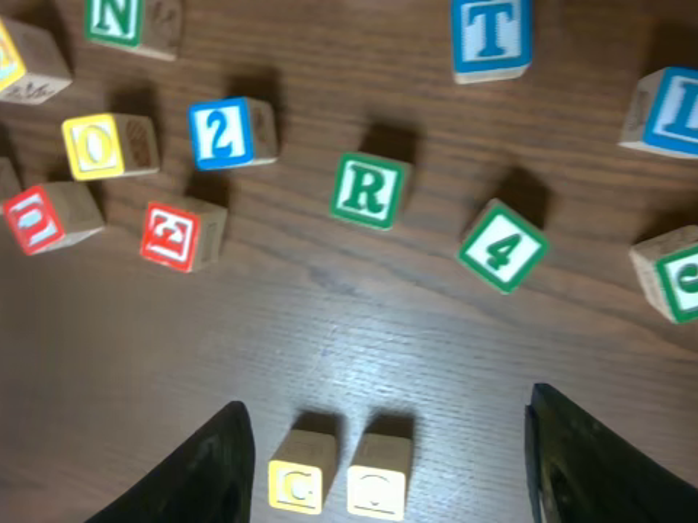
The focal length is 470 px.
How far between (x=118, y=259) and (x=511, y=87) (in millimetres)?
238

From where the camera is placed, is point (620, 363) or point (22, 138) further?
point (22, 138)

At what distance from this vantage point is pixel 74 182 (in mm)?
273

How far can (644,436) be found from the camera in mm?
233

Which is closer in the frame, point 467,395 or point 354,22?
point 354,22

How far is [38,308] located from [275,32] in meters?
0.229

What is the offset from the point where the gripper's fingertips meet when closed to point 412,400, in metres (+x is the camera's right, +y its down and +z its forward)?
(0.030, 0.043, 0.166)

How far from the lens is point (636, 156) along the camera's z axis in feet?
0.679

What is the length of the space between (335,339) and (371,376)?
2.9 centimetres

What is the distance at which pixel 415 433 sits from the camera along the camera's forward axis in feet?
0.869

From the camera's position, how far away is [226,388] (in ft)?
0.950

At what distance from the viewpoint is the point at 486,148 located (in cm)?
22.3

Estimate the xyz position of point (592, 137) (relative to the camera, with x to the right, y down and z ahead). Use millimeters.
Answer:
(112, -57, 210)

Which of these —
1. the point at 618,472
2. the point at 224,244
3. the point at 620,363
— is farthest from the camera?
the point at 224,244

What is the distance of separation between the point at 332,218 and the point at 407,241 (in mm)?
42

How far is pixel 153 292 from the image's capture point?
287 millimetres

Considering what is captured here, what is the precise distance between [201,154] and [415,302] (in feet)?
0.424

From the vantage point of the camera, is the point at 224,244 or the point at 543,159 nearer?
the point at 543,159

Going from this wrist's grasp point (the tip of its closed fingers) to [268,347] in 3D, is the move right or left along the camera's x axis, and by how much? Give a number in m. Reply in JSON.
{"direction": "left", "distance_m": 0.052}

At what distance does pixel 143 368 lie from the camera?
11.86 inches

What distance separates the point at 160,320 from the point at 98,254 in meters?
0.054

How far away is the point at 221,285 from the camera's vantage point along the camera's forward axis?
274mm

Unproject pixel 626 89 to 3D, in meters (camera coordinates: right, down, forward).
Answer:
(0.124, -0.077, 0.202)

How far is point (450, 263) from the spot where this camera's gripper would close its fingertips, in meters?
0.155

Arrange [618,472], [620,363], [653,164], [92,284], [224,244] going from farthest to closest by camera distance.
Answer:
[92,284], [224,244], [620,363], [653,164], [618,472]

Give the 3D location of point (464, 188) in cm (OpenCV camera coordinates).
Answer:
(5.7, -3.6, 22.9)

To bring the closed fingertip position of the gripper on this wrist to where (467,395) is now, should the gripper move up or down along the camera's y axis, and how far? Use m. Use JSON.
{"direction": "down", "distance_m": 0.039}
